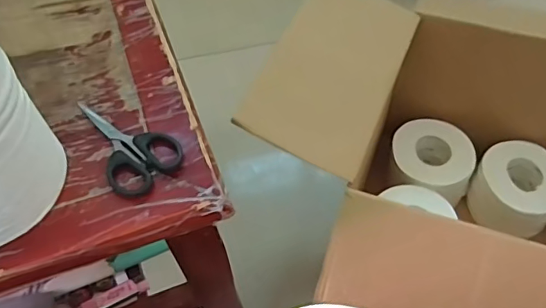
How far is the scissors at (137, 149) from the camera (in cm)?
45.1
